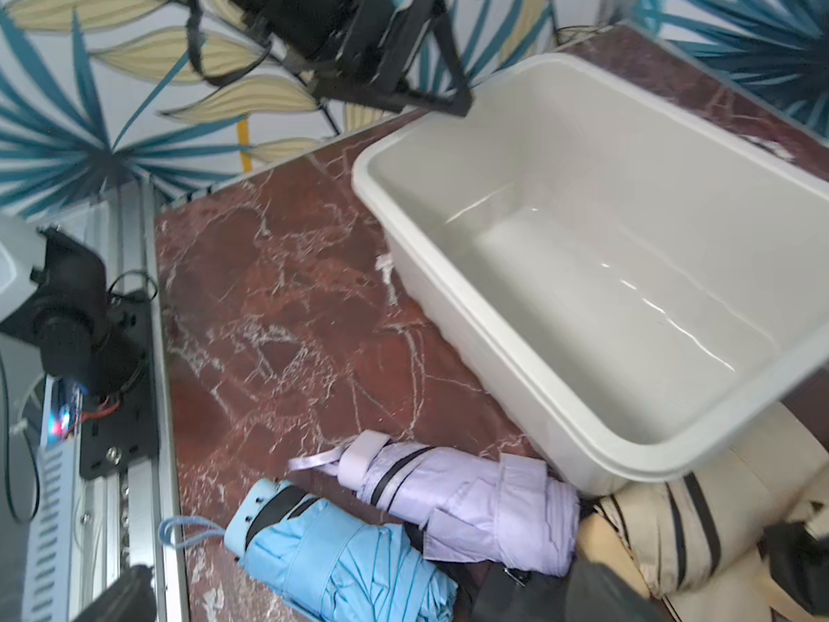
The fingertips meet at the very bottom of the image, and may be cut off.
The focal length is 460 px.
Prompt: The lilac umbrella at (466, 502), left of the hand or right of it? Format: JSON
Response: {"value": "right"}

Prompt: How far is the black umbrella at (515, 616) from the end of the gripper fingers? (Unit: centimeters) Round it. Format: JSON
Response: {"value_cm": 23}

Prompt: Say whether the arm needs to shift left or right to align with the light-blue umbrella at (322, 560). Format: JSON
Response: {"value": "left"}

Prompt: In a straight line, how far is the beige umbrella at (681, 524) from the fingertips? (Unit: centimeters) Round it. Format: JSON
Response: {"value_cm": 28}

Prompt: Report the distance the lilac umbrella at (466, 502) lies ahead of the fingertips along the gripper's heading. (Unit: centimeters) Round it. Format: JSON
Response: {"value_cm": 16}

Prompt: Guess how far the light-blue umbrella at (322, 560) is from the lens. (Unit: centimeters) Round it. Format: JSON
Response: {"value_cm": 31}

